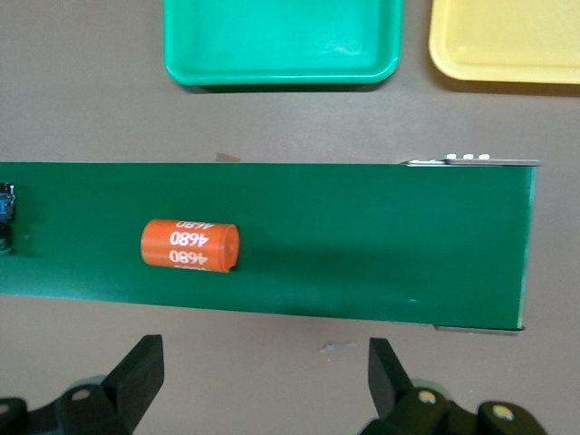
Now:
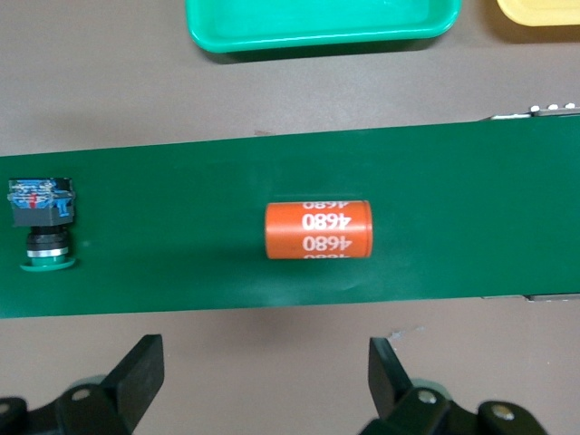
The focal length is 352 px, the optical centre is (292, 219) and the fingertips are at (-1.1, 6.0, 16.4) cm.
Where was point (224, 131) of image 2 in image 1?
[191, 152]
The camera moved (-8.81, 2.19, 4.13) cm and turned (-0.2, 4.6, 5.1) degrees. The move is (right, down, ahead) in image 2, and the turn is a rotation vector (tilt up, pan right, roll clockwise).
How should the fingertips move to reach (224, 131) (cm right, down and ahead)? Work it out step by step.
In image 1: (191, 152)
Lens distortion: small
Without the rotation = (191, 152) rotated by (0.2, -4.6, -5.1) degrees = (154, 160)
Disparity in x = 154 − 224 = -70 px
Pixels from centre = 154 − 292 = -138 px
Depth = (focal length × move right − pixels from centre × move ahead) / disparity = (352 × (-8.81) − (-138) × 4.13) / (-70) = (-3101.12 − (-569.94)) / (-70) = -2531.18 / (-70) = 36.2 cm
Right of the camera = (x − centre x) × depth / focal length = (224 − 292) × 36.2 / 352 = -7.0 cm
Down from the camera = (y − centre y) × depth / focal length = (131 − 219) × 36.2 / 352 = -9.1 cm
Offset = (right, down, depth) − fingertips = (-7.0, -9.1, 36.2) − (-1.1, 6.0, 16.4) = (-5.9, -15.1, 19.8) cm
If I closed now, would that point be between the fingertips? no
